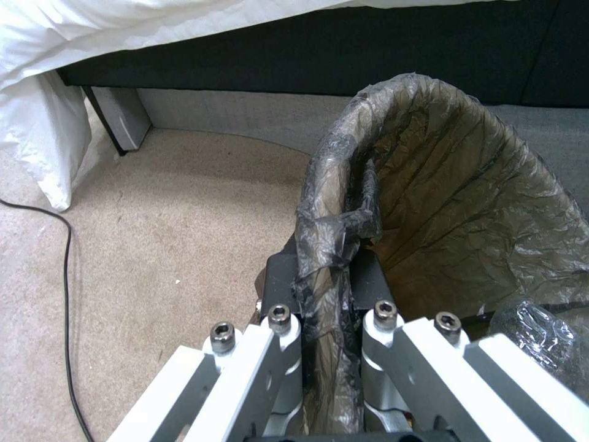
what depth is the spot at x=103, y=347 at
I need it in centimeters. 57.5
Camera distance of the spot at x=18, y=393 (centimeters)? 55.0
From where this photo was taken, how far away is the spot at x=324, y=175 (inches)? 4.9
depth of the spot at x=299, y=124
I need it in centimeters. 73.3
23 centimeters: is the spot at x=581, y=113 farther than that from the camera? Yes
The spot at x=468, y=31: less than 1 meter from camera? Yes
